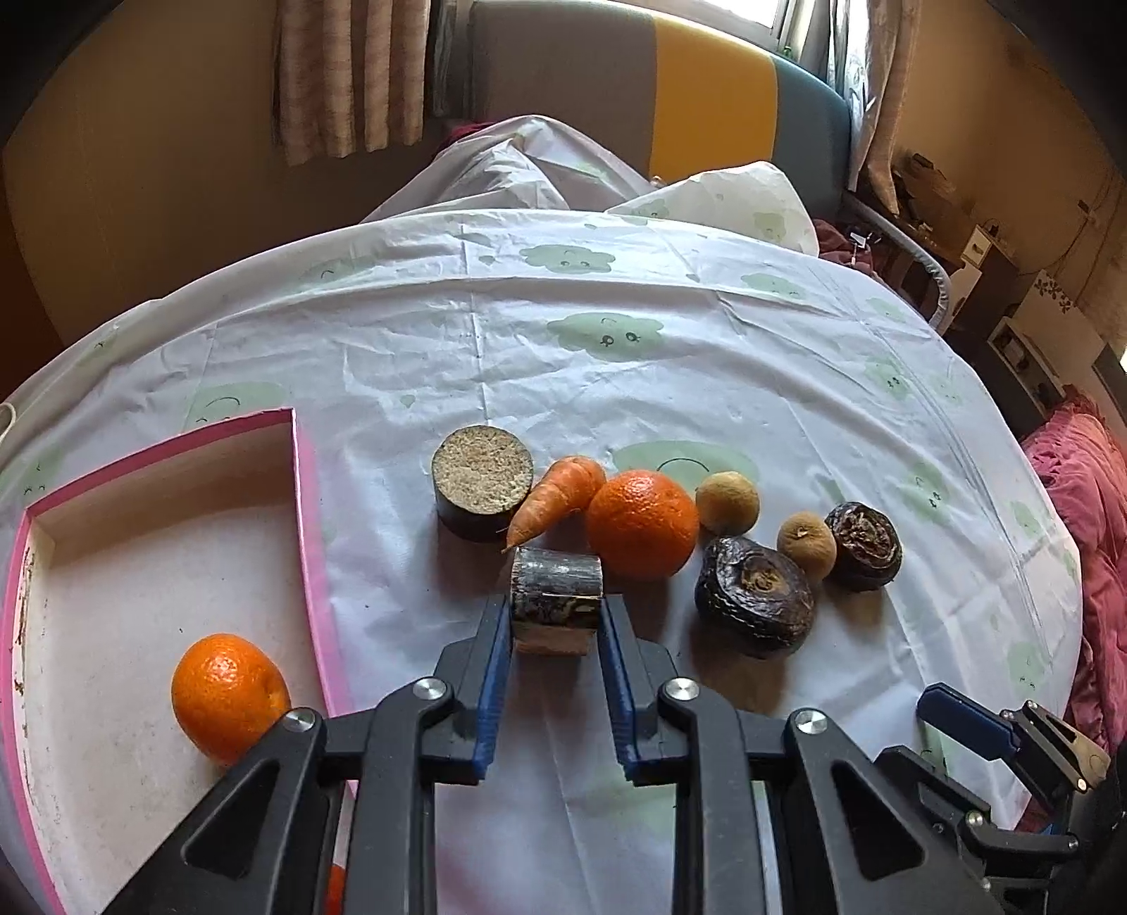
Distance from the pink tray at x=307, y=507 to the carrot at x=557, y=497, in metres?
0.086 m
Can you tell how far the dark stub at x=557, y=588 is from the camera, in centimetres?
11.3 cm
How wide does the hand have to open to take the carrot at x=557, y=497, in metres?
0.015 m
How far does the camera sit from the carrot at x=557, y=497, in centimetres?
14.1 cm
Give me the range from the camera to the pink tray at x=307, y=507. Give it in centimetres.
13.0 cm
